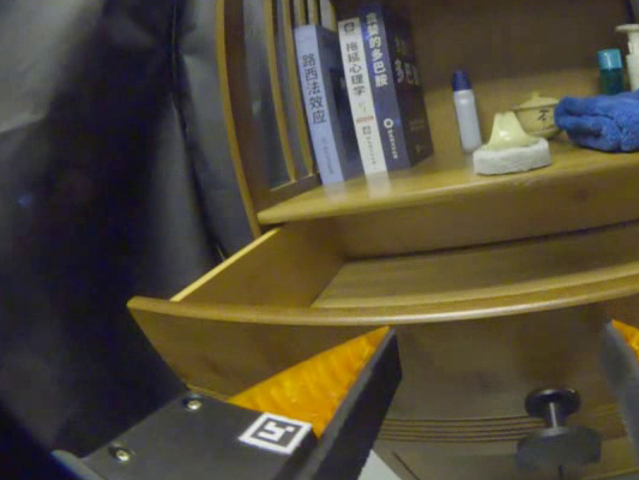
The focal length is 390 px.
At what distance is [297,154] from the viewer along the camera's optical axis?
0.541 metres

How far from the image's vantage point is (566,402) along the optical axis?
0.136 meters

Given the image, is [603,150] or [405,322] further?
[603,150]

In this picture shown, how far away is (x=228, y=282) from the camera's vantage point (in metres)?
0.330

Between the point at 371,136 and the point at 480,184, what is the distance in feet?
0.823

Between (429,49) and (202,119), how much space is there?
1.537ft

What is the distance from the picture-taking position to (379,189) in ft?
1.346

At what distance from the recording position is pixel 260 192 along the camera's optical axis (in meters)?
0.427

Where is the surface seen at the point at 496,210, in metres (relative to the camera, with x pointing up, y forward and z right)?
(0.039, 0.433, 0.211)

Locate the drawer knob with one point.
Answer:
[552,427]

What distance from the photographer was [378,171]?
0.541m

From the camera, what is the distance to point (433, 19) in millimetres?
557

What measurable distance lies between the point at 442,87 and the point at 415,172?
257mm

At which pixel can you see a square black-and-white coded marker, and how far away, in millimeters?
[275, 432], 87 millimeters

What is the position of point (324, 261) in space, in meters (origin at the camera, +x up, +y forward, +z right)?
(-0.029, 0.495, 0.005)

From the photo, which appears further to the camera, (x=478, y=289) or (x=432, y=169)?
(x=432, y=169)

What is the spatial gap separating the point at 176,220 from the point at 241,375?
2.003 ft

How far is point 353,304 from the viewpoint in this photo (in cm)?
42.6

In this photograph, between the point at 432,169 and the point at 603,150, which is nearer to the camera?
the point at 603,150
